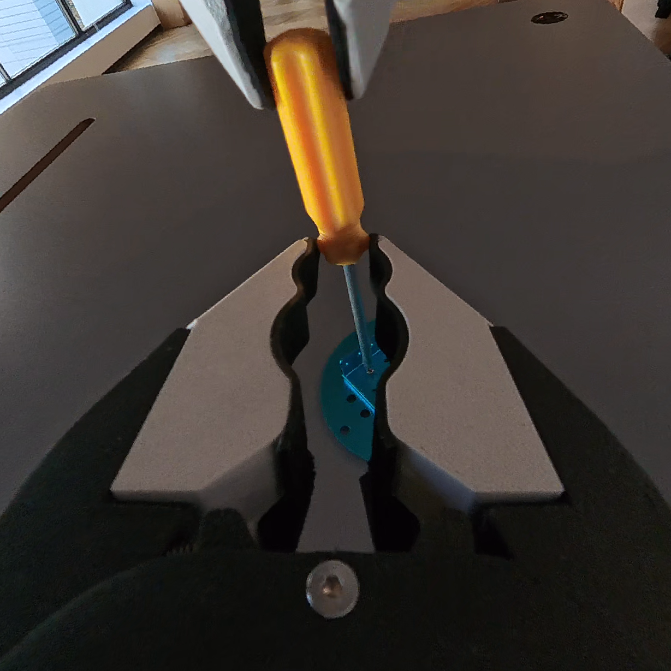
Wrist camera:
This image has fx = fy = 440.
How far back from the lens is the small blue angle bracket located at <356, 379>, in millimeters? Roughly is fine. approximately 203 mm
How far back from the lens is the round blue perforated plate located at <336, 422>, in millimeters? Roughly is fine. approximately 199 mm
How far back from the lens is the dark grey table located at <560, 212>, in millimeters? Roughly is fine. approximately 249 mm
How far back from the lens is the spot at <407, 451>, in millimeters? Roughly is fine. approximately 72 mm
How far back from the lens is the orange-handled screwdriver located at <319, 149>, in millimeters? Roughly is fine. approximately 106 mm
